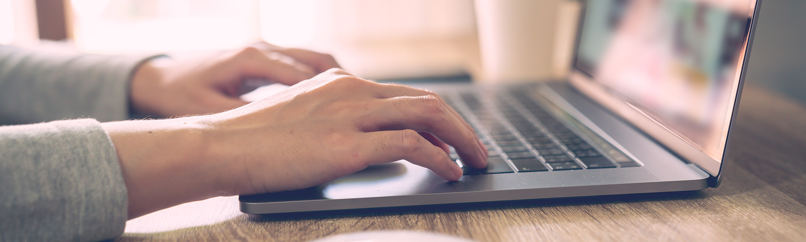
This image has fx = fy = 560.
**What depth would a depth sensor at the camera report for the laptop keyboard (inches)?**
13.8 inches.

**Is the laptop trackpad nearer than 23 inches to the camera or not?**
Yes.

**At what distance from the camera does the spot at pixel (x=299, y=201) appear (inches)?**
9.7 inches.

**Estimate the distance that separates the laptop keyboard at (x=527, y=137) and the spot at pixel (x=299, y=201). Report lengths in inches.**
6.4 inches.

**Which is the more faraway one, the spot at pixel (x=187, y=76) or the spot at pixel (x=222, y=172)?**
The spot at pixel (x=187, y=76).

